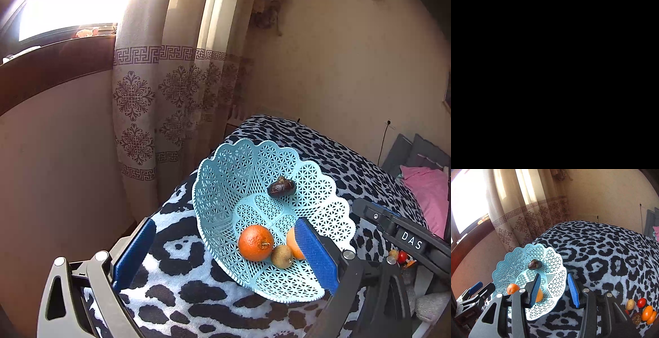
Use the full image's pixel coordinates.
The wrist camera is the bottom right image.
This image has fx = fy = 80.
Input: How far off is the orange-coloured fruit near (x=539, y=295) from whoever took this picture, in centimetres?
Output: approx. 16.4 centimetres
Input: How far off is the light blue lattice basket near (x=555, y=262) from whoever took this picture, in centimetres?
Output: approx. 21.3 centimetres
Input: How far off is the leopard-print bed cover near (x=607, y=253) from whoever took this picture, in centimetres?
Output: approx. 22.3 centimetres
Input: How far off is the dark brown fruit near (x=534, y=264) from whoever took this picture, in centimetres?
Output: approx. 22.4 centimetres
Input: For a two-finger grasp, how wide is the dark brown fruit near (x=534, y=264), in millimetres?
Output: approx. 30 millimetres
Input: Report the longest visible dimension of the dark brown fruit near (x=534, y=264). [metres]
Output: approx. 0.044 metres
